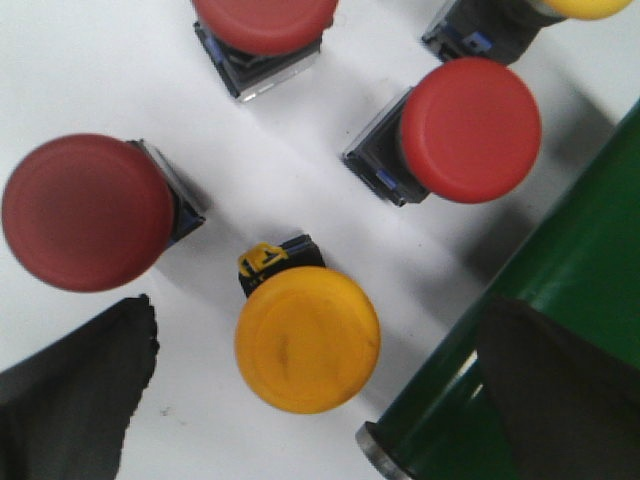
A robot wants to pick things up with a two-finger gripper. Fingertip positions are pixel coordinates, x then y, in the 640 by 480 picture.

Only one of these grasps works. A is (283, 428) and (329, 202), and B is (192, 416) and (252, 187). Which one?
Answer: A

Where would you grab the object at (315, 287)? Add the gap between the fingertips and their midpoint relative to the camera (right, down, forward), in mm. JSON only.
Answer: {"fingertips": [[205, 352], [387, 277]], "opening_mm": 62, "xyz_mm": [-7, 30, 155]}

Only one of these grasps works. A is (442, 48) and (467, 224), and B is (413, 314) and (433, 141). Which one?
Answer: A

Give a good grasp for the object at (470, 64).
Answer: [[410, 45], [454, 234]]

